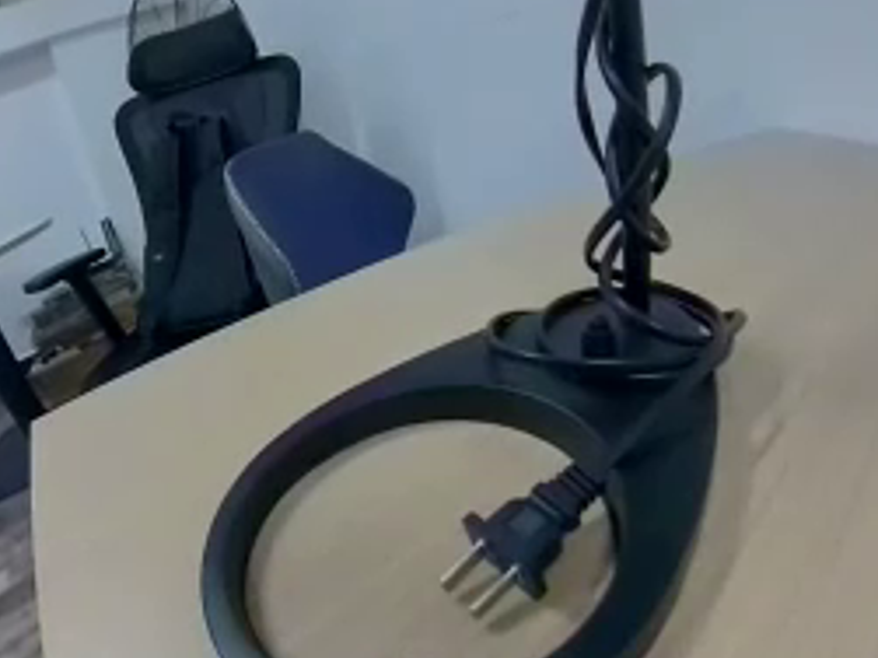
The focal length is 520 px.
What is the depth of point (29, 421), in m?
1.569
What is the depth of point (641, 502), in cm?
14.3
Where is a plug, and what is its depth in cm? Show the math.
Location: (508, 540)
Endpoints: (473, 611), (546, 479)
Size in pixels = sqrt((546 - 473)**2 + (611 - 479)**2) = 151 px
Real size ~ 4.2 cm
Depth = focal length * real size / size in pixels = 520 * 4.2 / 151 = 14.5 cm
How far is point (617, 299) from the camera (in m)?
0.192
